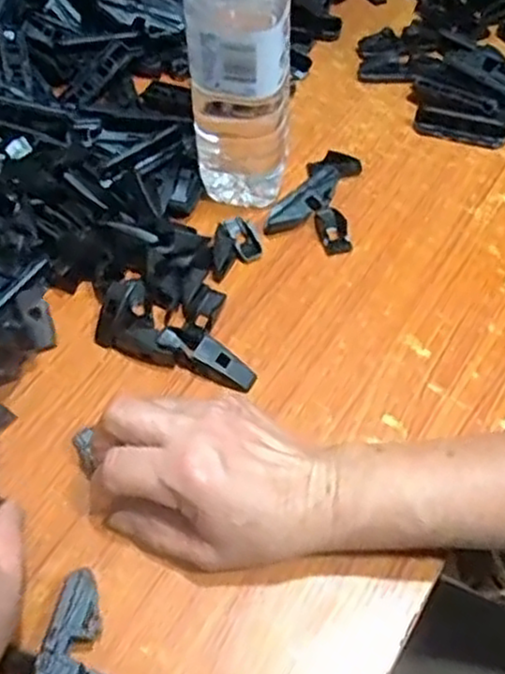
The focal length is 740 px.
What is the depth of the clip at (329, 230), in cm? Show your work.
Edge pixels: (313, 197), (330, 256)
Real span ≈ 4.5 cm
Span in pixels = √((330 − 313)² + (256 − 197)²) = 61 px
Depth = focal length × real span ÷ span in pixels = 740 × 4.5 ÷ 61 = 54.6 cm
